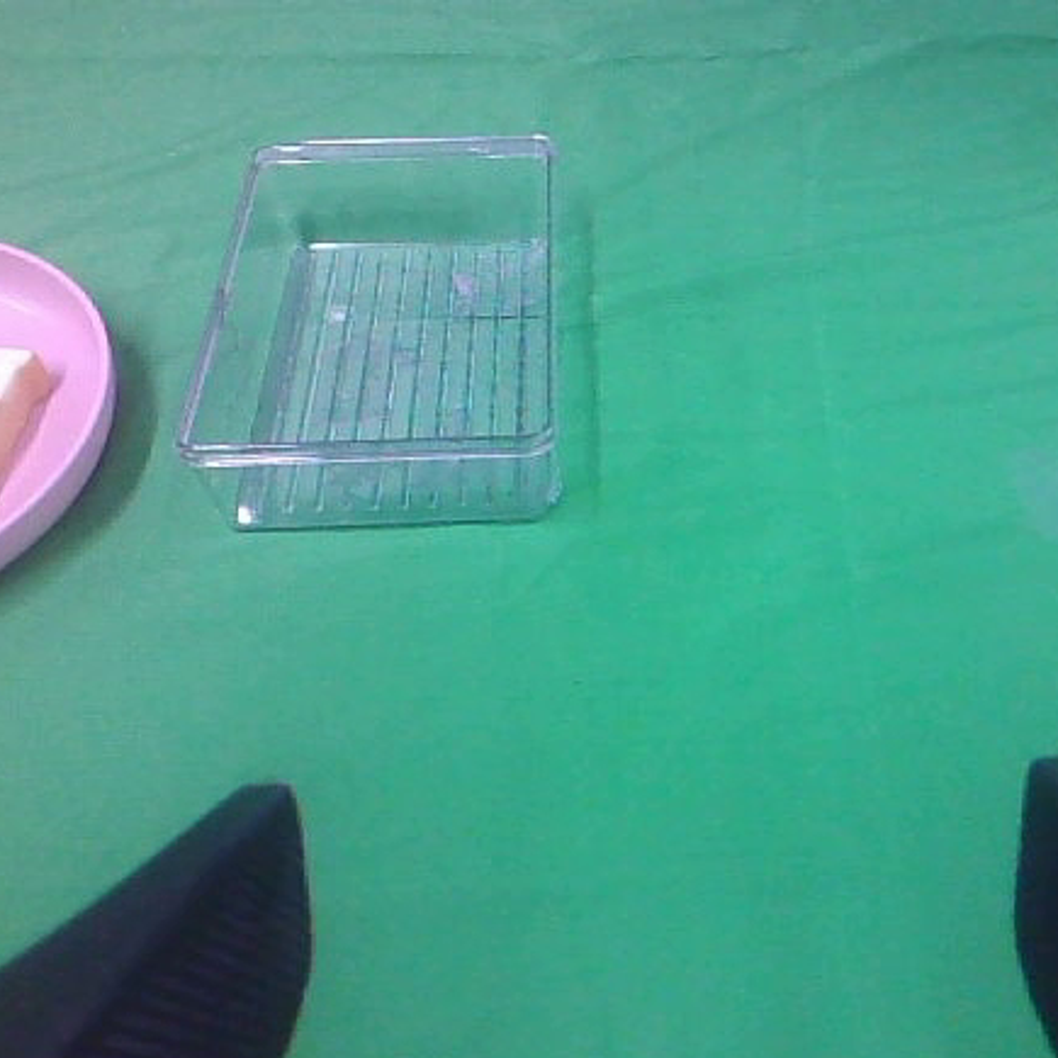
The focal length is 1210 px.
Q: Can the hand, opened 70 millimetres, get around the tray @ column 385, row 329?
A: Nope.
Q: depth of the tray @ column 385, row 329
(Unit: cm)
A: 53.3 centimetres.
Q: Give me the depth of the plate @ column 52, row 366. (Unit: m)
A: 0.506 metres.
